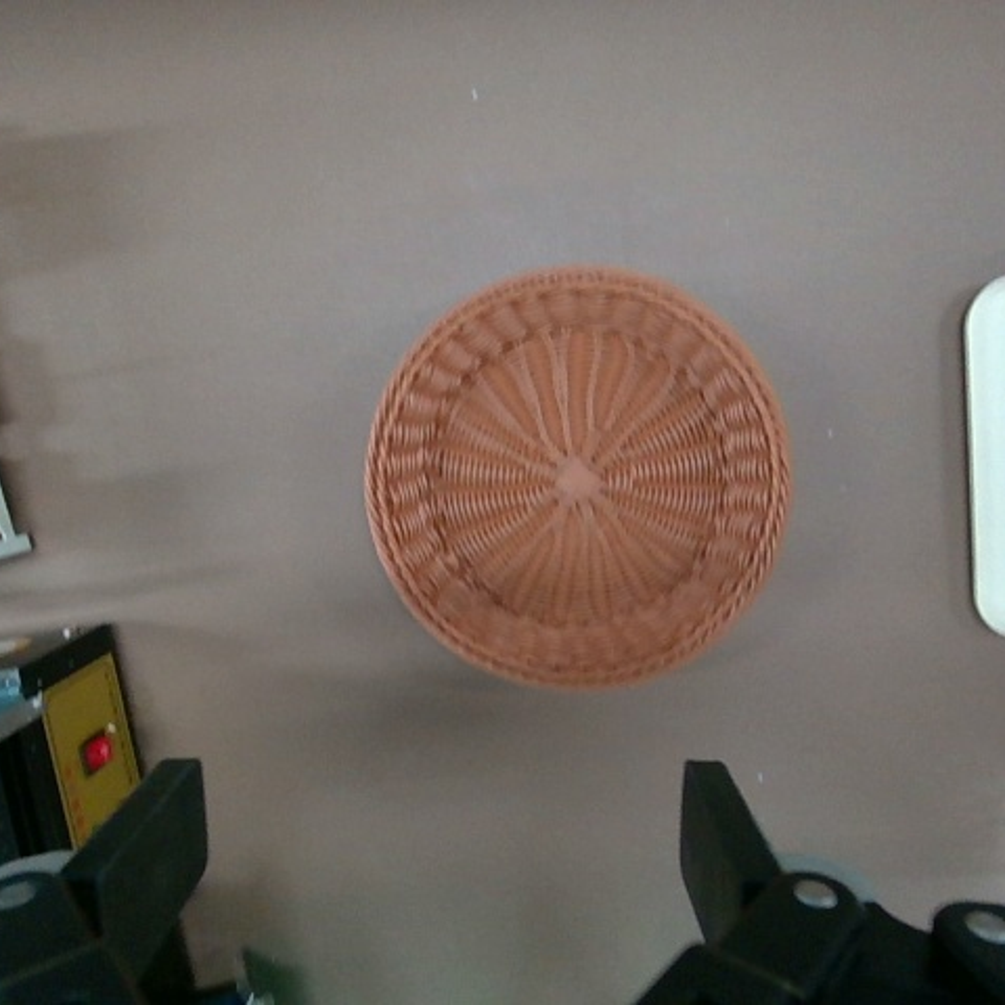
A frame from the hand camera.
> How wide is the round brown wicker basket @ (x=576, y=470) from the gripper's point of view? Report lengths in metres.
About 0.290m.
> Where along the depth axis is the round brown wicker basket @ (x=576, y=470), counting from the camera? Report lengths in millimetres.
It's 603mm away.
